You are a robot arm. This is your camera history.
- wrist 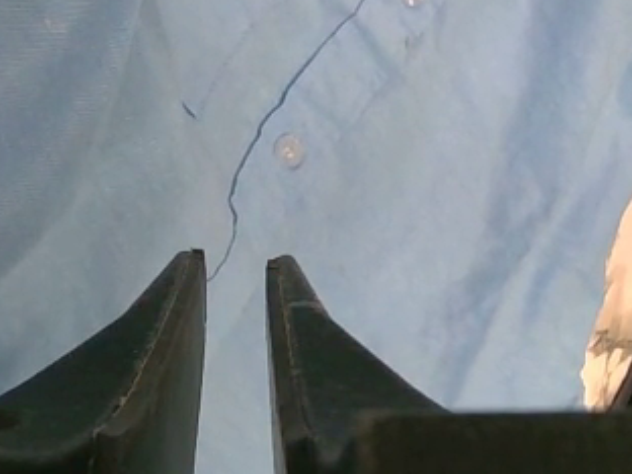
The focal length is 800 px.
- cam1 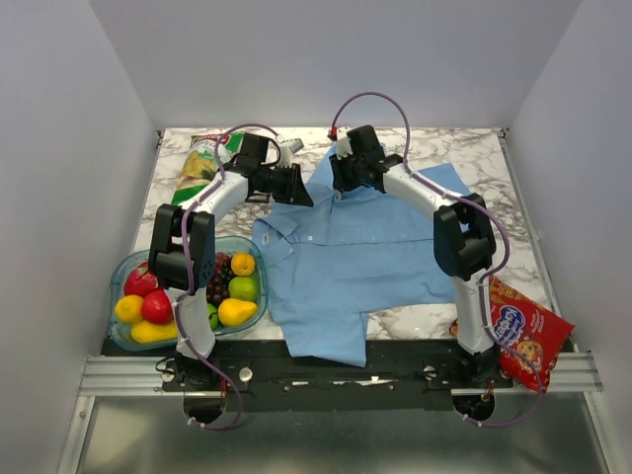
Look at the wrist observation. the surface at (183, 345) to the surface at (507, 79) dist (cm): 28
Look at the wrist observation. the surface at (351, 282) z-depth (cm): 31
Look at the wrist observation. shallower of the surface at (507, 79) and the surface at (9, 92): surface at (9, 92)
